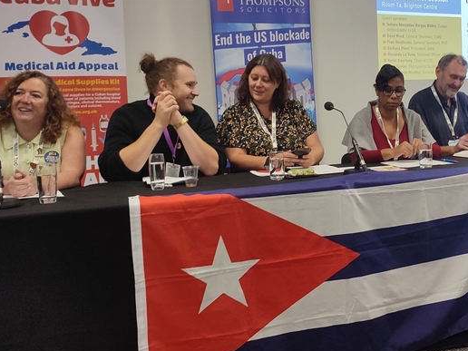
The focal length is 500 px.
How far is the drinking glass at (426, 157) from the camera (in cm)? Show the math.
Edge pixels: (425, 143), (426, 168)
Real size ≈ 10.9 cm
Size in the image = √((426 − 425)² + (168 − 143)²) = 25 px
Distance = focal length × real size ÷ size in the image = 500 × 10.9 ÷ 25 = 218.0 cm
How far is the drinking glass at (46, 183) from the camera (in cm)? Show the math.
Edge pixels: (45, 162), (46, 204)
Real size ≈ 13.4 cm
Size in the image = √((46 − 45)² + (204 − 162)²) = 42 px
Distance = focal length × real size ÷ size in the image = 500 × 13.4 ÷ 42 = 159.5 cm
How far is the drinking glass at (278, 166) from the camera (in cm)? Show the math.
Edge pixels: (276, 149), (277, 180)
Real size ≈ 12.5 cm
Size in the image = √((277 − 276)² + (180 − 149)²) = 31 px
Distance = focal length × real size ÷ size in the image = 500 × 12.5 ÷ 31 = 201.6 cm
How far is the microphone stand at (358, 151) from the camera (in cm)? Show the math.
Edge pixels: (330, 101), (363, 170)
Real size ≈ 32.8 cm
Size in the image = √((363 − 330)² + (170 − 101)²) = 76 px
Distance = focal length × real size ÷ size in the image = 500 × 32.8 ÷ 76 = 215.8 cm
